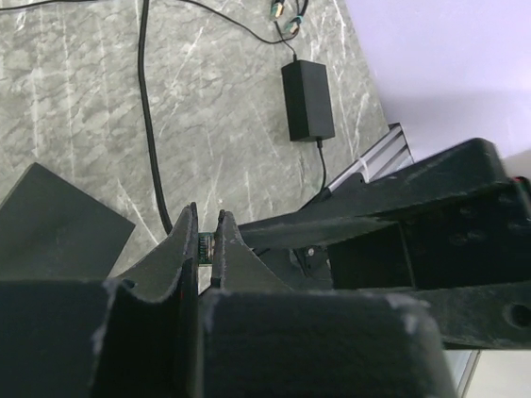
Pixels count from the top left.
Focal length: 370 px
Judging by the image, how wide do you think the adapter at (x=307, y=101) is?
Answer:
Around 6.2 centimetres.
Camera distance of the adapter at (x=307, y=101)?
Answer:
Around 48.7 centimetres.
